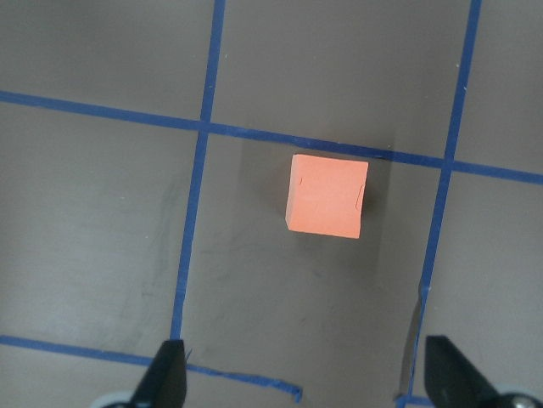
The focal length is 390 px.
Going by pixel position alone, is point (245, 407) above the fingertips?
No.

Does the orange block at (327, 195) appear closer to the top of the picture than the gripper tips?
Yes.

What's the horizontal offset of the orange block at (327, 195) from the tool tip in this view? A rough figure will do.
I'd say 3cm to the right.

